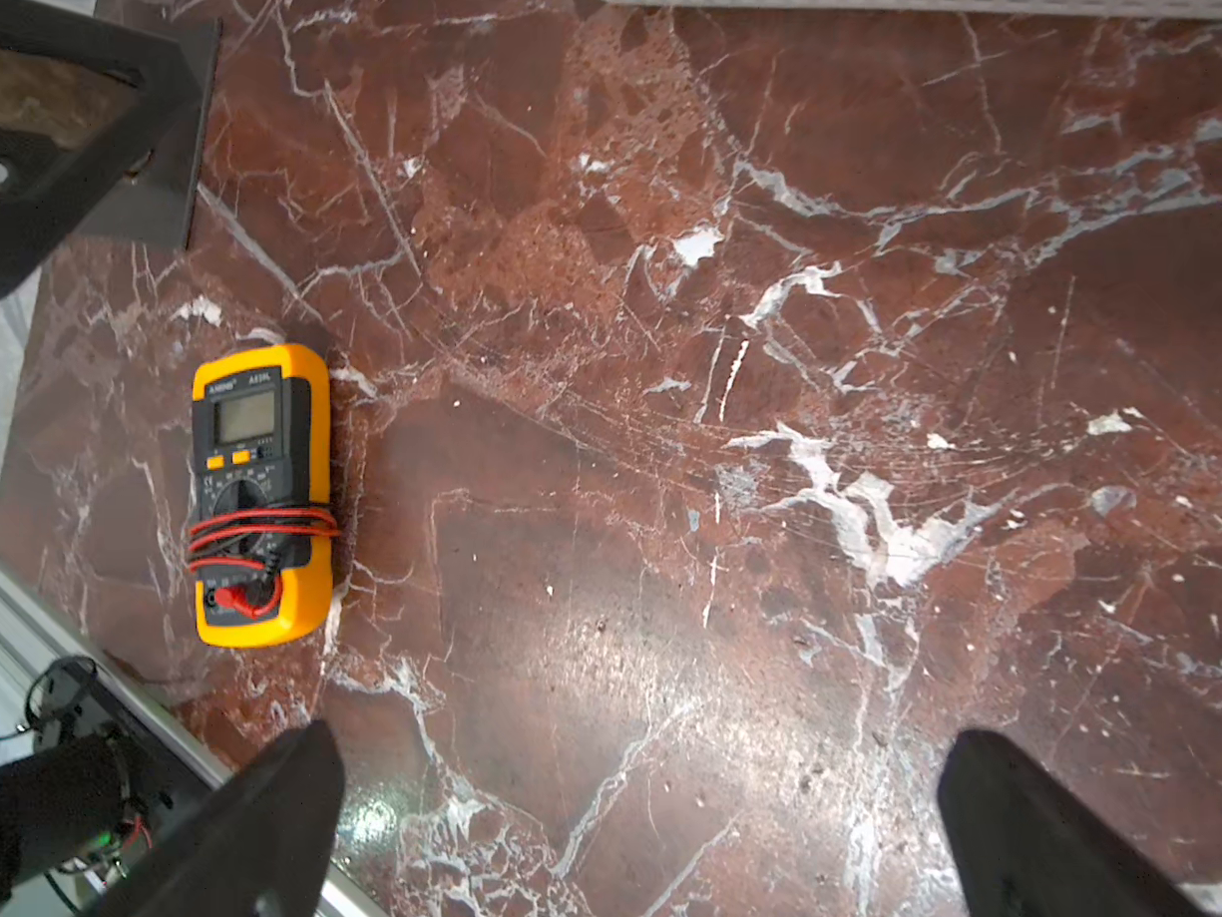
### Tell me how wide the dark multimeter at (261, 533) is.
70 mm

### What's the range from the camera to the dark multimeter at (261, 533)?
339 mm

